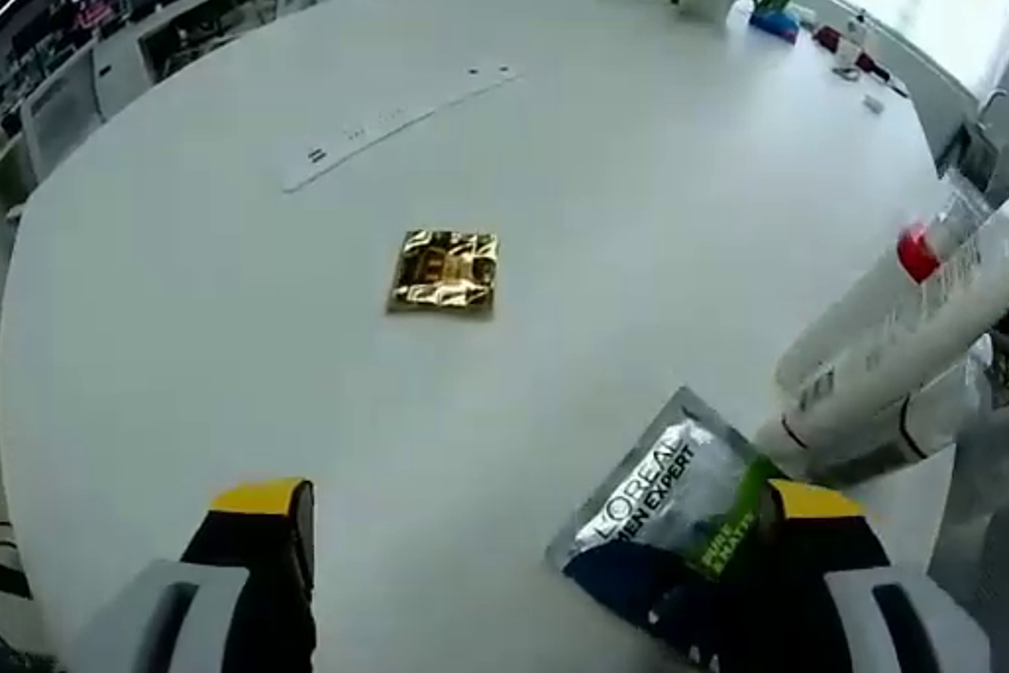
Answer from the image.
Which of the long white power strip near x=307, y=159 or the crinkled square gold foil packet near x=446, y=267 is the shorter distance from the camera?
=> the crinkled square gold foil packet
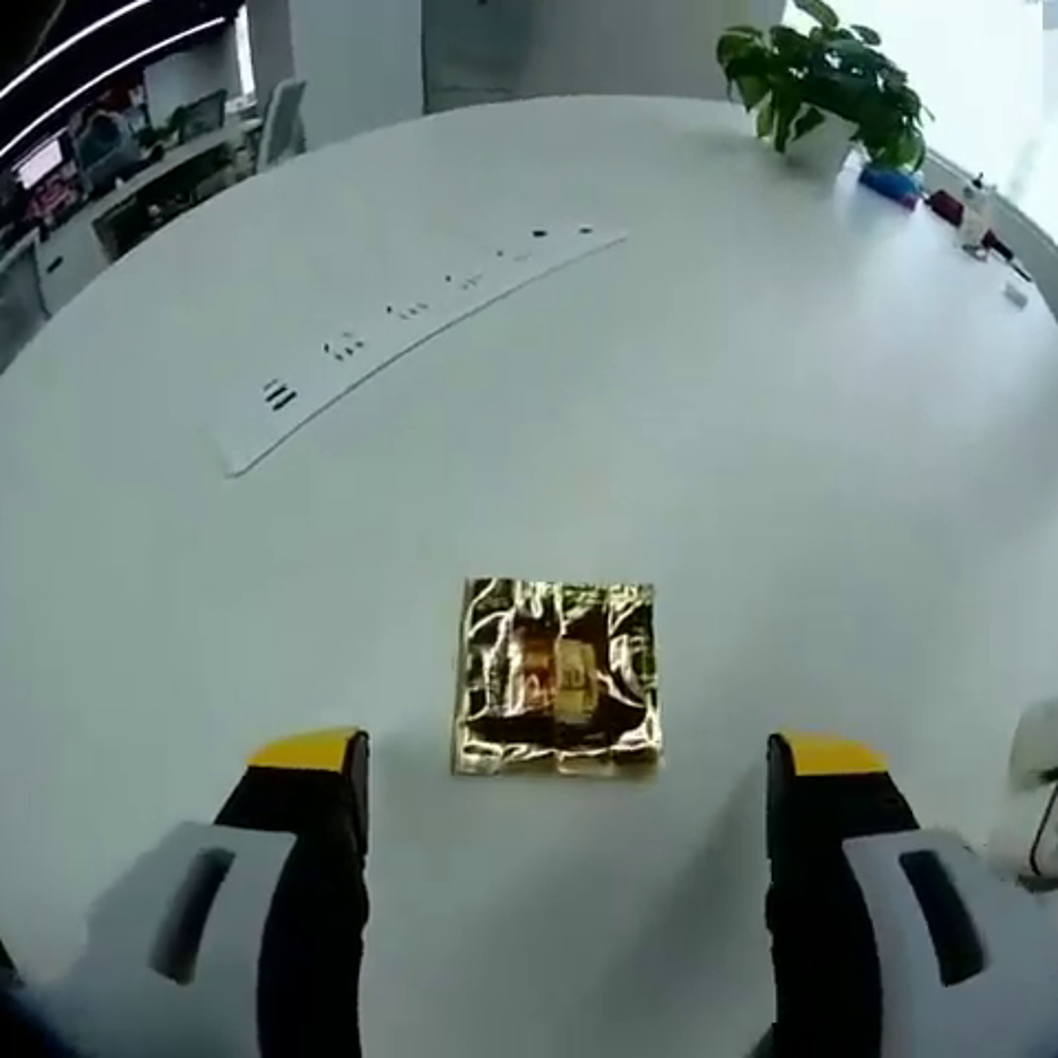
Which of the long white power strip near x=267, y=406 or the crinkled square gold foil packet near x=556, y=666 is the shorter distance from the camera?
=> the crinkled square gold foil packet
